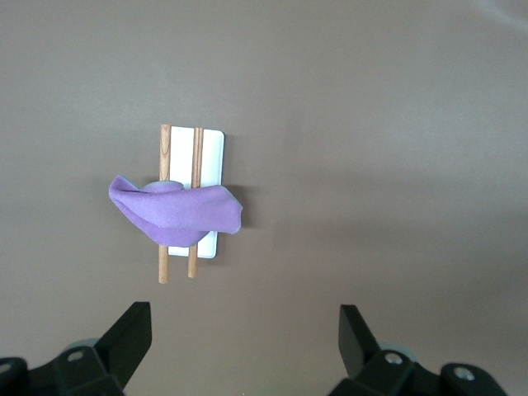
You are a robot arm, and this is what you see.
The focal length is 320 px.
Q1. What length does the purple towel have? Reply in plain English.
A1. That's around 18.5 centimeters.

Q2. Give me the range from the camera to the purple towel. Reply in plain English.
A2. Estimated at 46.1 centimeters.

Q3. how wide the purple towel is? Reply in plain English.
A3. 9.4 centimeters, roughly.

